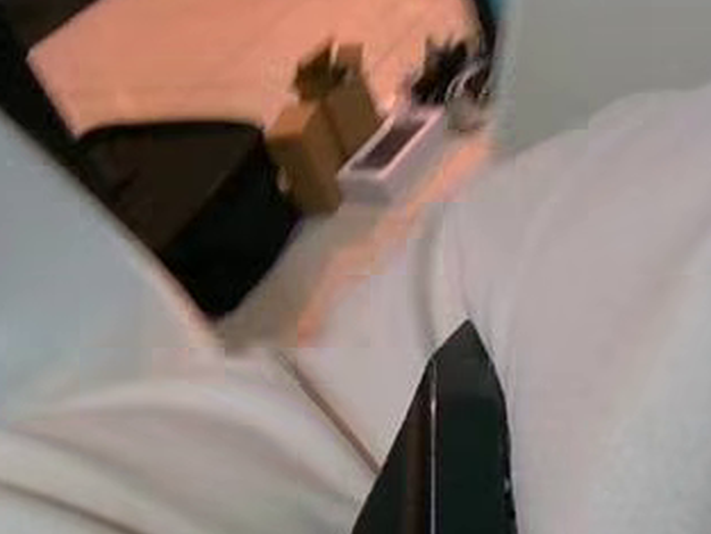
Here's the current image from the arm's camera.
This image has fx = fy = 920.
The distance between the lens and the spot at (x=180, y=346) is 95.4 cm.
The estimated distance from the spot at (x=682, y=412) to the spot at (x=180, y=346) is 91.5 cm.
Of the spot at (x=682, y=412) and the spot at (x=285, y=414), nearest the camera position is the spot at (x=682, y=412).
